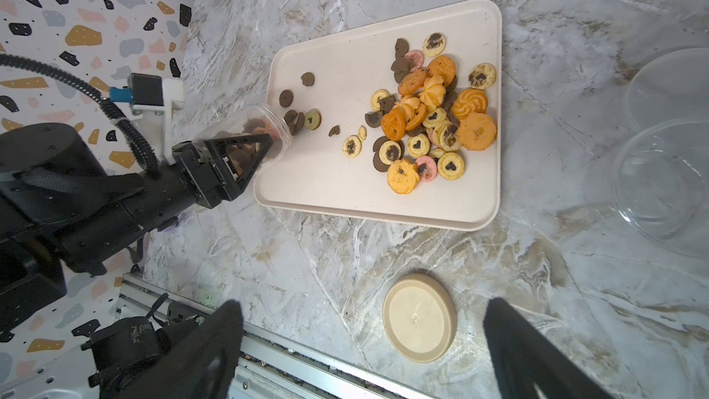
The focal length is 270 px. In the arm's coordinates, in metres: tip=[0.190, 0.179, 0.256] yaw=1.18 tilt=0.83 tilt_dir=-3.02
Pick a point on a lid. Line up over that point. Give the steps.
Lid: at (420, 316)
Where the gripper would land: (467, 258)
Offset right in the picture ~ -0.052 m
Offset up in the picture ~ -0.058 m
Picture right, in the arm's axes = (cos(yaw), sin(yaw)) = (cos(1.18), sin(1.18)) = (0.381, 0.925)
Picture up, in the arm's axes = (-sin(yaw), cos(yaw)) = (-0.925, 0.381)
Move = offset right * picture right + offset up * picture up = -0.052 * (0.381, 0.925) + (-0.058) * (-0.925, 0.381) = (0.034, -0.070) m
New position = tip + move = (0.190, 0.179) + (0.034, -0.070) = (0.224, 0.109) m
Length of the move = sqrt(0.034**2 + (-0.070)**2) = 0.078 m
Lined up to begin with (within 0.02 m)? 0.078 >= 0.02, so no
